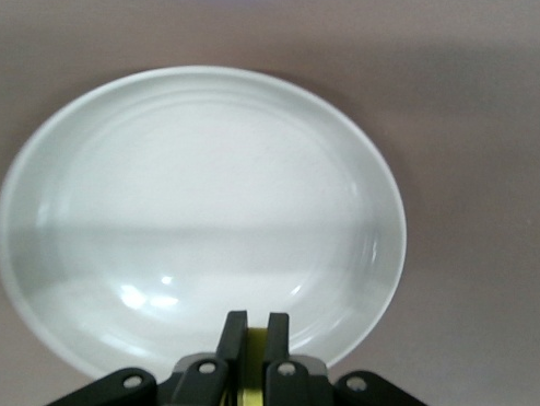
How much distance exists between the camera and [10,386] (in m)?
0.277

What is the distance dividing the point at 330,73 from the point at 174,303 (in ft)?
0.509

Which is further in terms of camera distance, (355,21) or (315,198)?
(315,198)

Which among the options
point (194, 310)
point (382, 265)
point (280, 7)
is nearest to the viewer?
point (280, 7)

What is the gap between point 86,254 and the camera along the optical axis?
228 mm

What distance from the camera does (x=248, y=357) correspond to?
143 mm

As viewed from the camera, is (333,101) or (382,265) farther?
(382,265)

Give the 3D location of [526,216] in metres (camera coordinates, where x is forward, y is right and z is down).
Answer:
(0.241, 0.151, 0.008)

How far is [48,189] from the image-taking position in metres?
0.203

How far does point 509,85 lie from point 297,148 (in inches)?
4.39

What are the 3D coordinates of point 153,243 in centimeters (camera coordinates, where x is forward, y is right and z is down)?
(23.0, -6.2, 2.1)

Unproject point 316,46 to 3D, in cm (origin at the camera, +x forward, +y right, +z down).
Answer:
(19.0, 2.1, -7.2)

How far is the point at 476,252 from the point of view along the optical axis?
25.1 cm

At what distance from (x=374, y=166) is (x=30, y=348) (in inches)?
9.05

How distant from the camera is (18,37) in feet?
0.597

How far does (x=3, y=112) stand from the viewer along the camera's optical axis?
196 millimetres

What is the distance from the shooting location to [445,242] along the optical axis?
0.246m

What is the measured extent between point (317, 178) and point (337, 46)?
65 mm

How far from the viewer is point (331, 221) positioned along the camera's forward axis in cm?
22.9

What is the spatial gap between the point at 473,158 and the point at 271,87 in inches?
4.69

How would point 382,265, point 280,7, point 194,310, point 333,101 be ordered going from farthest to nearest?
point 194,310 → point 382,265 → point 333,101 → point 280,7

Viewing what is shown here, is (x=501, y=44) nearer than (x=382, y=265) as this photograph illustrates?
Yes

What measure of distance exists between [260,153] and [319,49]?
0.057 metres
